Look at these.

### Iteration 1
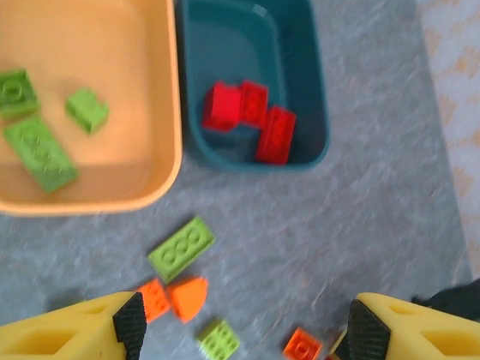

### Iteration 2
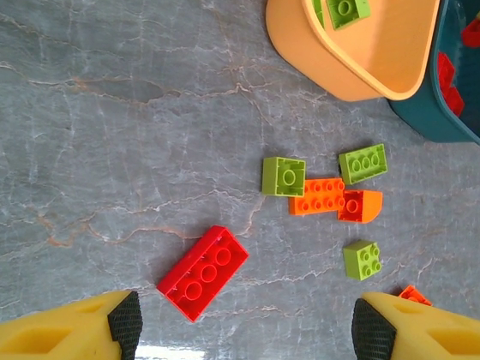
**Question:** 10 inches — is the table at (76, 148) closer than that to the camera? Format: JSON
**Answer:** {"answer": true}

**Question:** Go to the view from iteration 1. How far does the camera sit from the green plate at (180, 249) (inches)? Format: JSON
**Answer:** {"answer_in": 13.3}

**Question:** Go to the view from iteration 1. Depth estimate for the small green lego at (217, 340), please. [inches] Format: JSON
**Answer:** {"answer_in": 12.9}

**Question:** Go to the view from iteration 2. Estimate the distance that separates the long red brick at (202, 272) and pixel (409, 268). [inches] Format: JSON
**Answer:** {"answer_in": 11.6}

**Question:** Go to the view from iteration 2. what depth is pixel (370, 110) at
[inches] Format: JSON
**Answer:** {"answer_in": 14.9}

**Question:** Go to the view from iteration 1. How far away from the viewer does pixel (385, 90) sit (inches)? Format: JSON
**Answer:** {"answer_in": 21.1}

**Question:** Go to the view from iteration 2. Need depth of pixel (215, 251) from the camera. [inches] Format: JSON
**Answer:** {"answer_in": 9.6}

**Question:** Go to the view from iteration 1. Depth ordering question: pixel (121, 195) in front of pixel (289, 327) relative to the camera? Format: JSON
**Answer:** {"answer": true}

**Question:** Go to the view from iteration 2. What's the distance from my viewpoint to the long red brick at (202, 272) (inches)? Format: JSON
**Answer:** {"answer_in": 9.6}

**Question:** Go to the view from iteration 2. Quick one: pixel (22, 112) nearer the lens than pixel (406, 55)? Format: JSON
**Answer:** {"answer": true}

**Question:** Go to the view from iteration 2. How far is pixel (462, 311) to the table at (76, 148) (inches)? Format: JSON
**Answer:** {"answer_in": 21.6}

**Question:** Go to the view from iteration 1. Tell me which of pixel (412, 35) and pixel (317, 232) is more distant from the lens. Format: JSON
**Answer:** {"answer": "pixel (412, 35)"}

